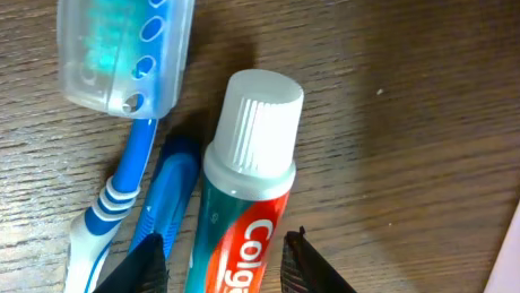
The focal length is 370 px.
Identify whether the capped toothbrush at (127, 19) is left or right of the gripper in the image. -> Hmm, left.
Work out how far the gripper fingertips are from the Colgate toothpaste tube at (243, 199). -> Roughly 2.6cm.
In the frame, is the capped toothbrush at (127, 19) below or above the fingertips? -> In the frame, the capped toothbrush at (127, 19) is above the fingertips.
